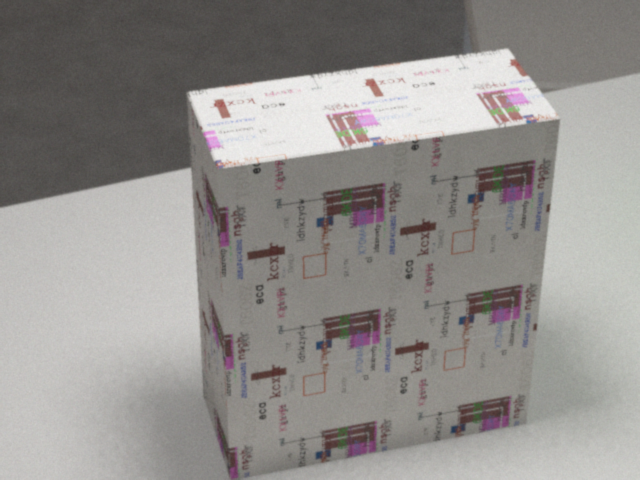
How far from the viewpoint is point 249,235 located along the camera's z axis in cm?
68.1

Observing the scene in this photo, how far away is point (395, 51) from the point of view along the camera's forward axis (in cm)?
303.9

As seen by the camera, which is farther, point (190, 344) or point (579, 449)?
point (190, 344)

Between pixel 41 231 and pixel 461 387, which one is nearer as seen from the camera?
pixel 461 387

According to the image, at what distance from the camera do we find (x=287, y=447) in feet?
2.501

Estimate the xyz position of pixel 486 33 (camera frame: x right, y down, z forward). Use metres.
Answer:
(0.230, -0.285, 2.145)

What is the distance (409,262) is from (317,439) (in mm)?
110

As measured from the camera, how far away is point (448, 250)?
2.352 ft

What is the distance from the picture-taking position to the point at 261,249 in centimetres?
68.7

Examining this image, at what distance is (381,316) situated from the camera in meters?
0.729

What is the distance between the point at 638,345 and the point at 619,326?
0.060 ft

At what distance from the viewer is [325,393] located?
74.8cm

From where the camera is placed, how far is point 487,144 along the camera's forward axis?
2.255 ft

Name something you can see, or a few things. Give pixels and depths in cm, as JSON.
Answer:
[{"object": "box", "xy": [369, 256], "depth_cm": 70.6}]

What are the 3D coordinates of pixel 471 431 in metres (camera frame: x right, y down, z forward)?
(0.077, 0.098, 0.791)

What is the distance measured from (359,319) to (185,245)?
223 millimetres

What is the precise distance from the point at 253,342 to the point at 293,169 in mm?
95

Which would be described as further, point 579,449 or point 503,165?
point 579,449
